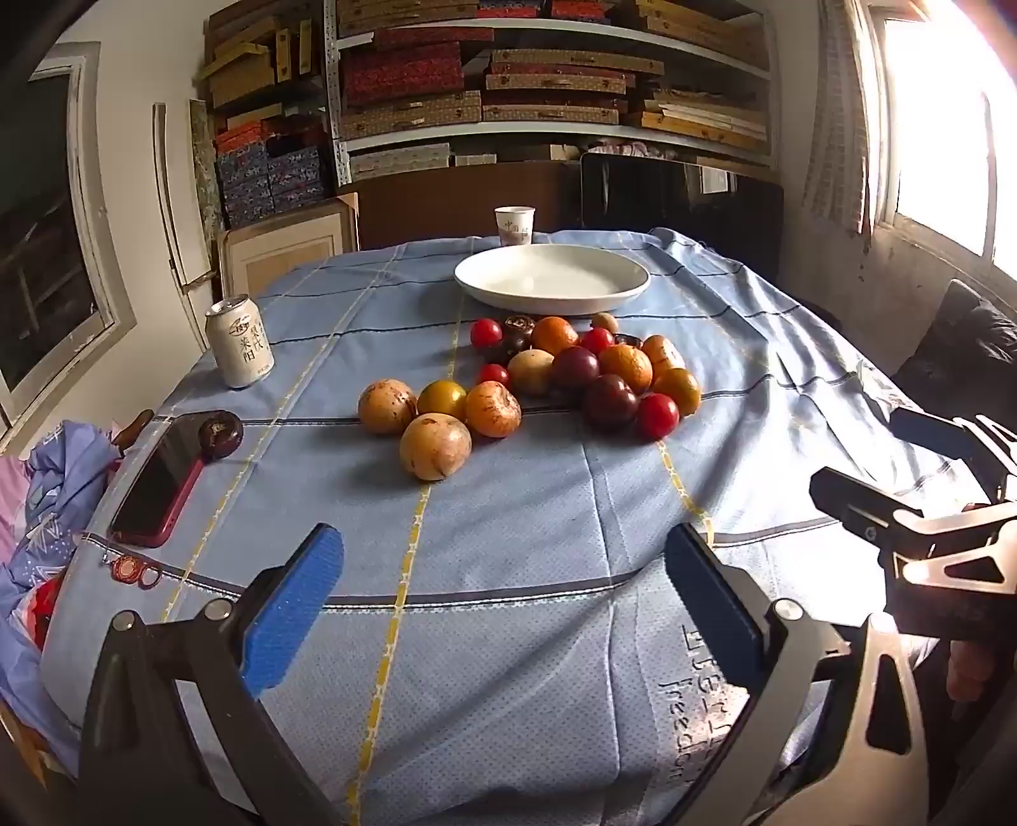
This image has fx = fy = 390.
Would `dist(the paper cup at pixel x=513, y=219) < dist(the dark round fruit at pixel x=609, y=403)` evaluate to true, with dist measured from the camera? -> No.
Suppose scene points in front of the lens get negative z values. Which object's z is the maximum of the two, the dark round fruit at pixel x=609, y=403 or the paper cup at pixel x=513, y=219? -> The dark round fruit.
